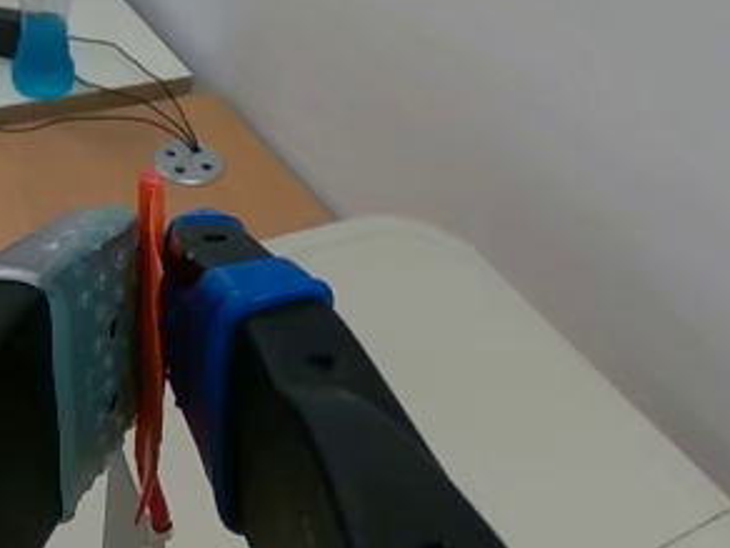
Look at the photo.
How far off is pixel (323, 233) from whoever took this picture?
62.6 centimeters.
Ranking pixel (236, 31) and pixel (608, 329) by distance from the camera, which comes out farther?
Pixel (236, 31).
So how far away from us is pixel (573, 131) in this picture?
74.2 centimeters.
Need to know how much deeper pixel (146, 133) is than pixel (278, 314).
93.6 centimeters.
How far apart, point to point, are pixel (323, 233) and pixel (608, 329)?
26.0 centimeters.
Depth reading at pixel (338, 143)?
97.2 centimeters.
Roughly how far is pixel (236, 31) from pixel (338, 143) in the actual scene?
20.2 centimeters.
Estimate the distance that separates pixel (146, 133) and pixel (278, 314).
97.5 centimeters.
